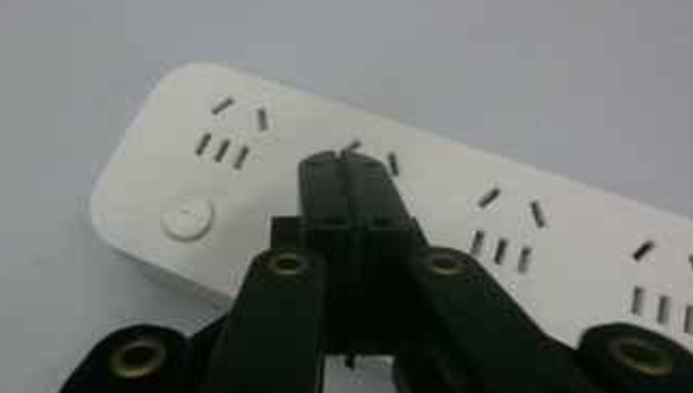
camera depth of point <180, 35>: 19.4 cm.
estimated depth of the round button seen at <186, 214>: 12.7 cm.
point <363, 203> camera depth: 9.2 cm.
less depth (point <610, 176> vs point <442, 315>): Point <442, 315>.
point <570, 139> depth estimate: 18.0 cm.
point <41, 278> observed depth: 14.9 cm.
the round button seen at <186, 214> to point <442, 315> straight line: 8.5 cm.
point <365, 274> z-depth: 8.4 cm.
